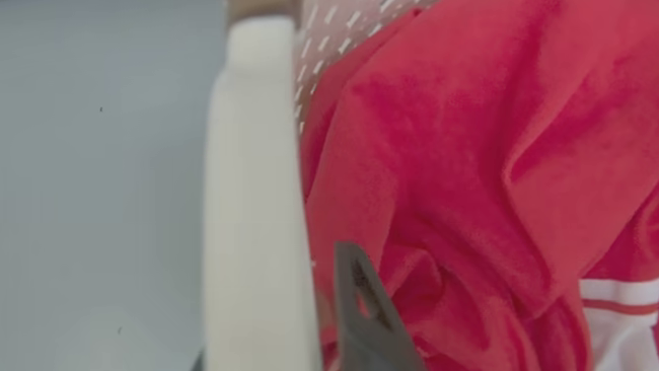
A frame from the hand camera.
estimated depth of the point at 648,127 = 14 cm
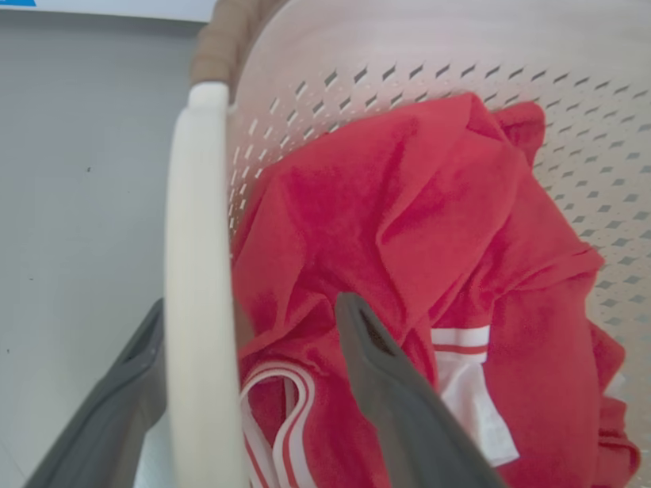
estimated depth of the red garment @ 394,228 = 16 cm
